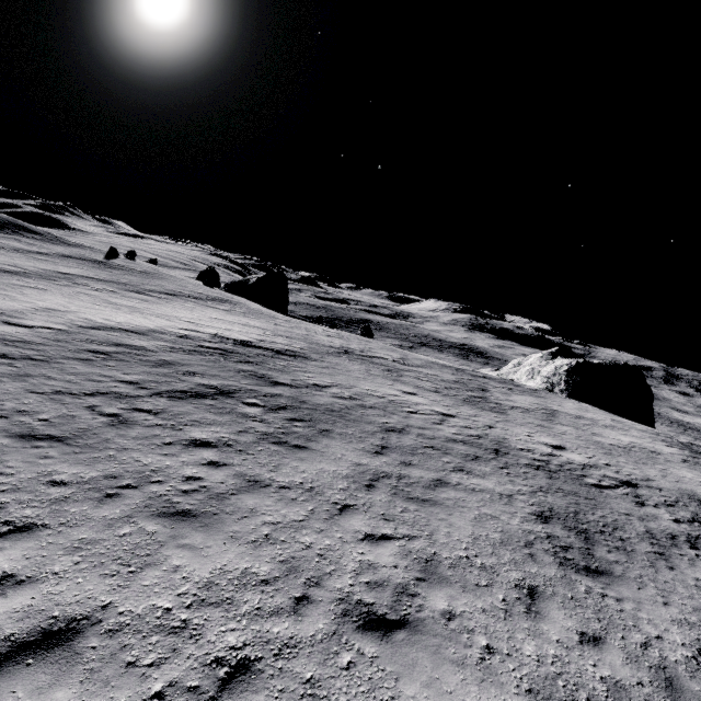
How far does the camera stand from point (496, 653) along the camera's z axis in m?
5.50

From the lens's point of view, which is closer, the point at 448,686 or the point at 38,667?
the point at 38,667

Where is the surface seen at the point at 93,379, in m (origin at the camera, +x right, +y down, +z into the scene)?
(-8.37, 0.95, 11.42)

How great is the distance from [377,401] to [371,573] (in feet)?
36.2

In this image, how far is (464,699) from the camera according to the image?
4.70 meters

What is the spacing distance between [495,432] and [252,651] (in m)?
15.3

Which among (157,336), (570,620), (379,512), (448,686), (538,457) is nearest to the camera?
(448,686)

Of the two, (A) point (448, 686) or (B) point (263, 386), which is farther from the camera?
(B) point (263, 386)

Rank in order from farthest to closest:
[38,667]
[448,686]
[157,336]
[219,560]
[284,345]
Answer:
1. [284,345]
2. [157,336]
3. [219,560]
4. [448,686]
5. [38,667]

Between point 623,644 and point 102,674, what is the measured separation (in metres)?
8.26

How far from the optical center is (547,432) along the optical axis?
1970 cm

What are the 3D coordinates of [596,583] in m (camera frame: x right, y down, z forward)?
(5.52, 5.22, 7.87)

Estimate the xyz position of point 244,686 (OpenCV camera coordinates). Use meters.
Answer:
(-1.26, 4.01, 4.19)

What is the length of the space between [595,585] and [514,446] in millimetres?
8461

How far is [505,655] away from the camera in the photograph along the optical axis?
5.50 m

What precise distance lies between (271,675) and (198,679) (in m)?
0.85

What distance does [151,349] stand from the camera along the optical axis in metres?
16.0

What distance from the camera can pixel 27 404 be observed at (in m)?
8.98

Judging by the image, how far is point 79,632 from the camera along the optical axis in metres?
4.31

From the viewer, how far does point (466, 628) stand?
5.81 metres

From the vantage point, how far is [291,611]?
5.29m

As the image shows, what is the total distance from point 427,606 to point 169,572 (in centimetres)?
430

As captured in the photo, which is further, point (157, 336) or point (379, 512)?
point (157, 336)
